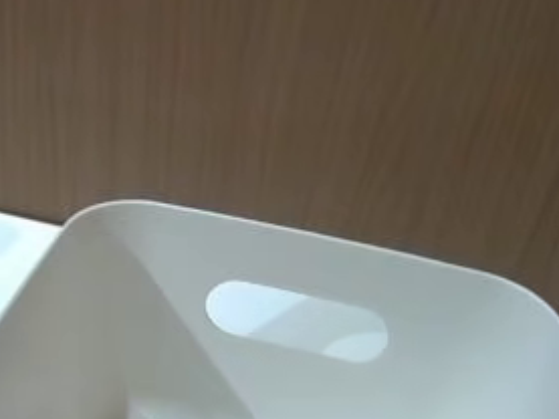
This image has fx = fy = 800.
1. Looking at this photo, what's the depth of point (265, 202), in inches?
about 19.3in
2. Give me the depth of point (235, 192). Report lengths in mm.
about 491mm
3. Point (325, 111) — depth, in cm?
about 45.5cm
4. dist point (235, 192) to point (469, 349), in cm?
about 19.4cm
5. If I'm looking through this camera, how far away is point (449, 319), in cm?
about 34.4cm
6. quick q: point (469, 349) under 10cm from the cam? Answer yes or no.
no
